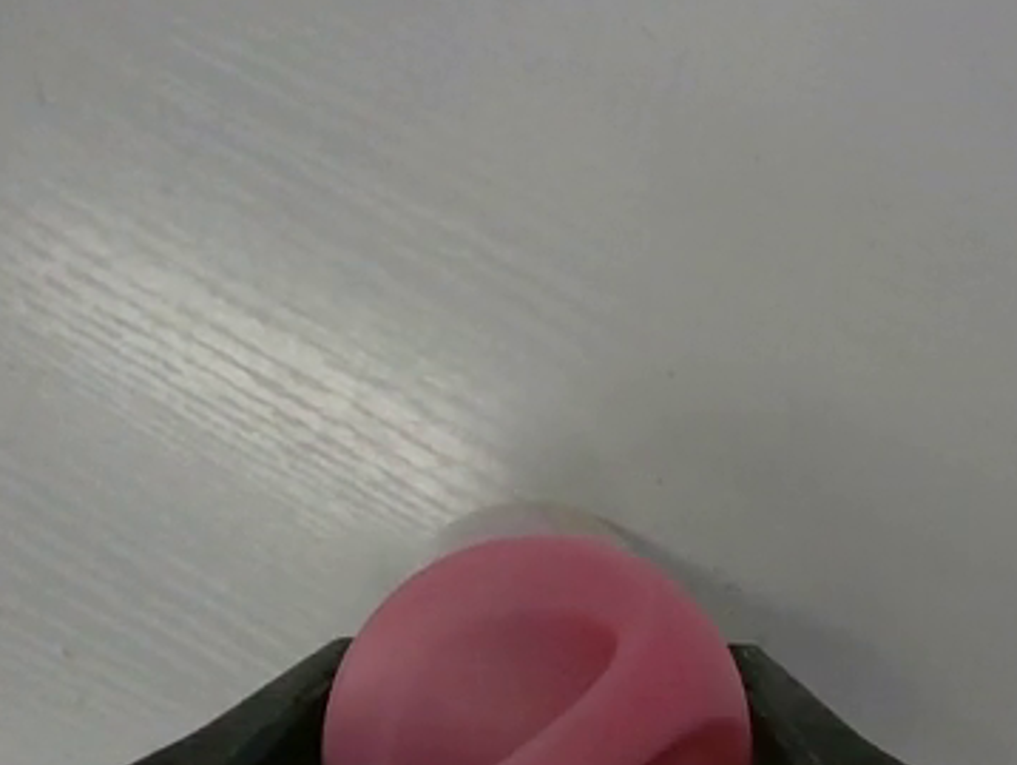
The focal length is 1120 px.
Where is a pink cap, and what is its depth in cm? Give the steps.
Location: (538, 712)
Endpoints: (325, 747), (748, 747)
Apparent size = 748 - 325 = 423 px
Actual size ≈ 4.2 cm
Depth = focal length × actual size / apparent size = 1120 × 4.2 / 423 = 11.1 cm
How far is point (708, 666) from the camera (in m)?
0.109
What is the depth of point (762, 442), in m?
0.228
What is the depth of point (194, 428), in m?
0.223
